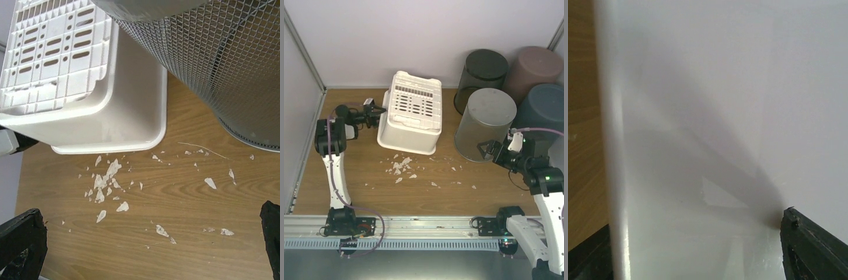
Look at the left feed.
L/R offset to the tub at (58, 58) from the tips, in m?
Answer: Something like 0.158 m to the left.
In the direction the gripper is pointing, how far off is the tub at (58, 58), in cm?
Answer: 33.1 cm along the approach axis.
